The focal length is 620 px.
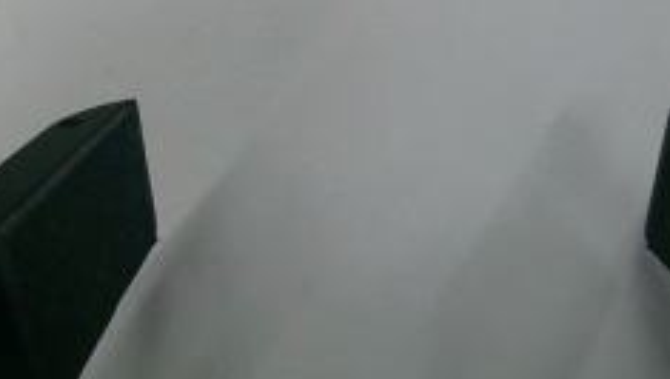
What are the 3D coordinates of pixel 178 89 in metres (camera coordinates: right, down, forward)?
(-0.032, -0.021, 0.128)

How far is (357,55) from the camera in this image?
129mm

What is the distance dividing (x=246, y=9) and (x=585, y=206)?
0.08 meters

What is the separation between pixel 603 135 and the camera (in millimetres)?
120

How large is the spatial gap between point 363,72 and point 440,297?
0.159 feet

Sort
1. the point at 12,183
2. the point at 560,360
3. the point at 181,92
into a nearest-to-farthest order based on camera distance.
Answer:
the point at 12,183 → the point at 560,360 → the point at 181,92

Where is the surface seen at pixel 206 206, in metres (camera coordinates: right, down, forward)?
(-0.024, 0.003, 0.119)

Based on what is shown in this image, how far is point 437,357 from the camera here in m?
0.11

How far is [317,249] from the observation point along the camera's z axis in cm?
11.5

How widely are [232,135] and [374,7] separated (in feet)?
0.14

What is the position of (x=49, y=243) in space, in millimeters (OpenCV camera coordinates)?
(-33, 6, 74)

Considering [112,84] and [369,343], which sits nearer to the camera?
[369,343]

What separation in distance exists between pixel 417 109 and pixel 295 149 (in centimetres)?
2.6

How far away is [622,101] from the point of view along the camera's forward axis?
0.403 feet

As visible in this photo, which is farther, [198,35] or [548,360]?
[198,35]

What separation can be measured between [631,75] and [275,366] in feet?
0.30

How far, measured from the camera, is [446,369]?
106 millimetres

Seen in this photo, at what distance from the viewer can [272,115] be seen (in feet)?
0.41

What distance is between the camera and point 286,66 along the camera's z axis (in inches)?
5.06

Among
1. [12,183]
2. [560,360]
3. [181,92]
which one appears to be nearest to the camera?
[12,183]

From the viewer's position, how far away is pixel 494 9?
132 millimetres

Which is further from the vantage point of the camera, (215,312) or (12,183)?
(215,312)

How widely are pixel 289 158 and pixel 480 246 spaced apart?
0.04m
